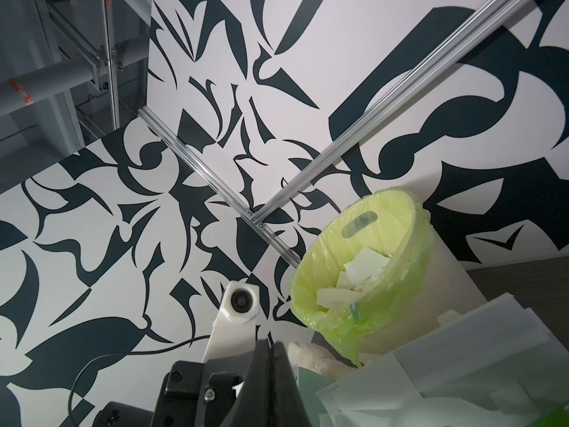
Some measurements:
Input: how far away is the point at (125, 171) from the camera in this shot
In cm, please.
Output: 73.8 centimeters
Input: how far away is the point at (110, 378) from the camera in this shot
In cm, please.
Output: 57.1 centimeters
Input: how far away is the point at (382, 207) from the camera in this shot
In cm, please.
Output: 47.6 centimeters
